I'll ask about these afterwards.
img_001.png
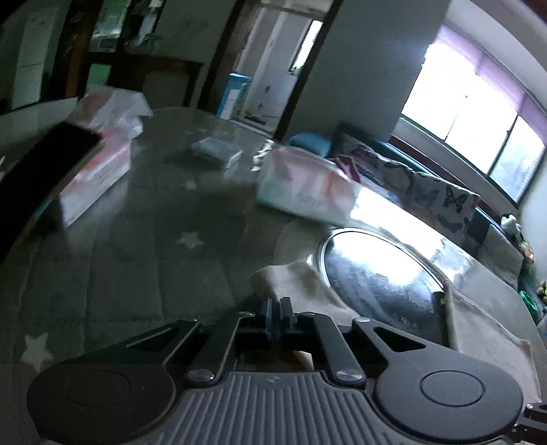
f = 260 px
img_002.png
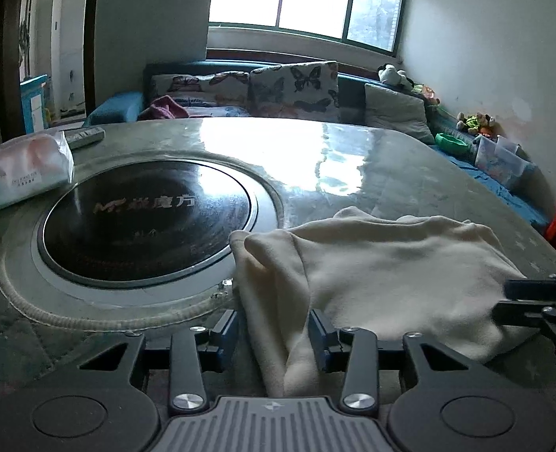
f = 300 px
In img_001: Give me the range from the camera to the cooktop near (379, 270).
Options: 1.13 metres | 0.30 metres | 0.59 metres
0.30 metres
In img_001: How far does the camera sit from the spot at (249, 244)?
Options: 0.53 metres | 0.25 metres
0.25 metres
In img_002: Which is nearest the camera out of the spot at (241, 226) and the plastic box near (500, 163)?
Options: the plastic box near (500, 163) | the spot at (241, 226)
the spot at (241, 226)
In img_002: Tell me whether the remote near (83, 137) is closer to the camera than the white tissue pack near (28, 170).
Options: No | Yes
No
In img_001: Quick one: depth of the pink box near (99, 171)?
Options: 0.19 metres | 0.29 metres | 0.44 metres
0.19 metres
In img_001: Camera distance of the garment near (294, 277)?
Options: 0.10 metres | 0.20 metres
0.20 metres
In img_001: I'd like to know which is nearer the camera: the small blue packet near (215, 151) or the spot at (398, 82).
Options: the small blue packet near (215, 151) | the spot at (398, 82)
the small blue packet near (215, 151)
